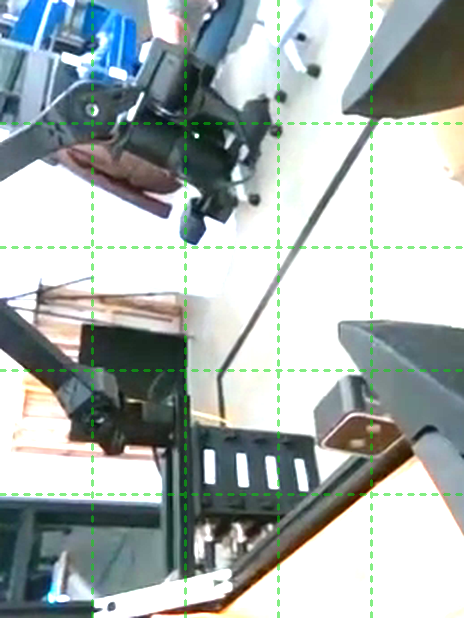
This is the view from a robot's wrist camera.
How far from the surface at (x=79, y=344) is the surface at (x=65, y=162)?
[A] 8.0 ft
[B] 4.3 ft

B

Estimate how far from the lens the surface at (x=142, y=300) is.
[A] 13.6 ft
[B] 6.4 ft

A

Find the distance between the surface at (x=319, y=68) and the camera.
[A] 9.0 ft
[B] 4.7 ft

A

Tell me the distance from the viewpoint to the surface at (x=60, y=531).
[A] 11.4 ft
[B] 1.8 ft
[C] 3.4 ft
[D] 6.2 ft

A

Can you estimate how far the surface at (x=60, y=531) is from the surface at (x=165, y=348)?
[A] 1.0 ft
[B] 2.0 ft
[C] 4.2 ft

C

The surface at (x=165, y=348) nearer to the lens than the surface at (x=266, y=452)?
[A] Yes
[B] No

B

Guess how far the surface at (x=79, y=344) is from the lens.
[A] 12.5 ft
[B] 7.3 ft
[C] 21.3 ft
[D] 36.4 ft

A

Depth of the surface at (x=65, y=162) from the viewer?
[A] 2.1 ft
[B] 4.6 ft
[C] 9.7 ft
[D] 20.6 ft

C

